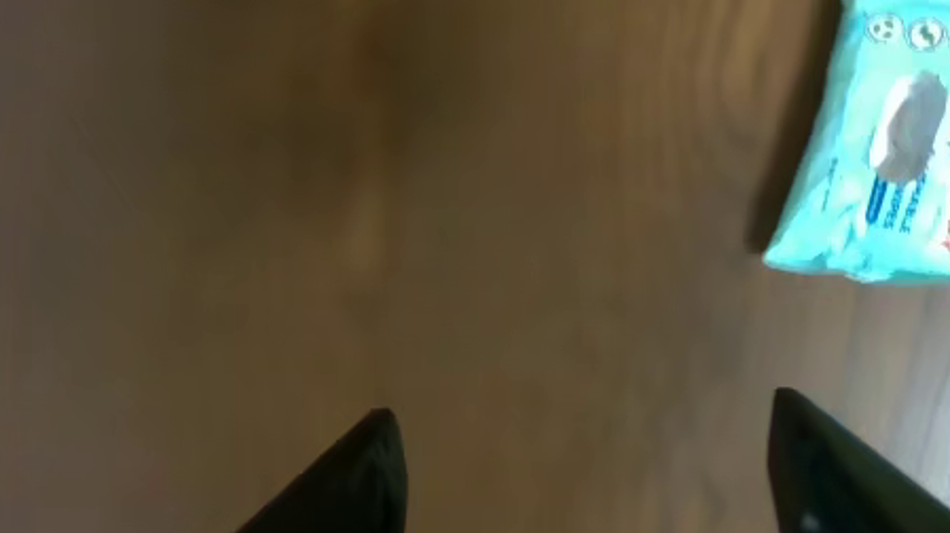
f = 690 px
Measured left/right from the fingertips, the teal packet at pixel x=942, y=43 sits one hundred forty-seven millimetres to the right.
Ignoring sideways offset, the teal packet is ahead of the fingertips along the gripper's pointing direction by two hundred two millimetres.
